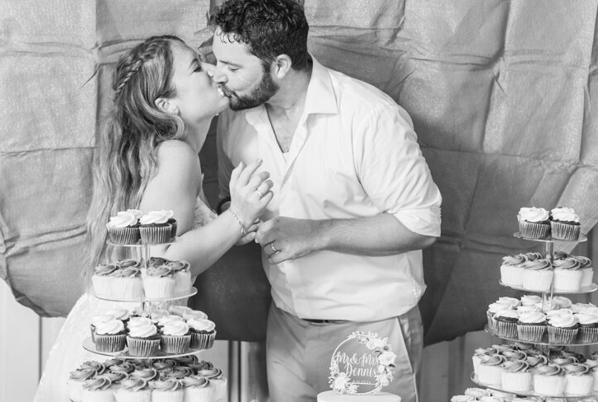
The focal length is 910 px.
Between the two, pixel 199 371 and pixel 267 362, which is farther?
pixel 267 362

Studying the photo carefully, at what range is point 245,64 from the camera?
2.47m

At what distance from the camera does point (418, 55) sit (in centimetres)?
278

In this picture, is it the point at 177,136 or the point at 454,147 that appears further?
the point at 454,147

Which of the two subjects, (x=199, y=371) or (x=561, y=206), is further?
(x=561, y=206)

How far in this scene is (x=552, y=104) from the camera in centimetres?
286

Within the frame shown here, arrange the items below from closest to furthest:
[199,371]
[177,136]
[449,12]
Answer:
[199,371] < [177,136] < [449,12]

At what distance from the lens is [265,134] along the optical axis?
2578 mm

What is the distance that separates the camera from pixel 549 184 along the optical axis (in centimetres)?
289

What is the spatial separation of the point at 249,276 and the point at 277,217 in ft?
1.20

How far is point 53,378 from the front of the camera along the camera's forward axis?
2.23 m

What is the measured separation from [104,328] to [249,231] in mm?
664

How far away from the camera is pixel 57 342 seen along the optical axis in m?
2.32

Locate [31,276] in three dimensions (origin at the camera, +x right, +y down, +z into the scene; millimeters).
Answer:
(-780, 220, 2611)

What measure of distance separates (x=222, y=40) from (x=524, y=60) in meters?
0.97

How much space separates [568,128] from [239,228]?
1.21 m

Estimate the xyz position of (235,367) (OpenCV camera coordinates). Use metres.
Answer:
(-0.22, 0.57, 3.08)

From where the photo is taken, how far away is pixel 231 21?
96.7 inches

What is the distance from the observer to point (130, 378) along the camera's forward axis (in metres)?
1.80

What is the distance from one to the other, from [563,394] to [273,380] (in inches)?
38.4

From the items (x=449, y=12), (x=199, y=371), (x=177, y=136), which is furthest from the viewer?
(x=449, y=12)

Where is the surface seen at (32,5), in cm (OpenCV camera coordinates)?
(-75, -55, 252)

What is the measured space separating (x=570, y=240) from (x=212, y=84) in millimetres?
1002
